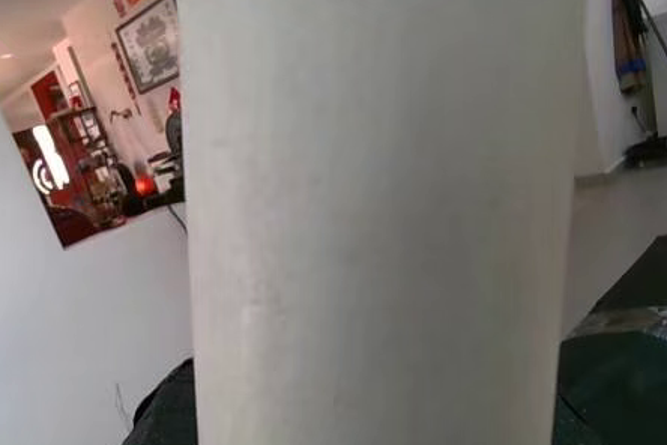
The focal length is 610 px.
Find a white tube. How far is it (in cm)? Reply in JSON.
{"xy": [380, 87], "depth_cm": 5.0}
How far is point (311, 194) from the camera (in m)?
0.052
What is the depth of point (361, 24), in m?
0.050
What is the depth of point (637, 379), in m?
0.518
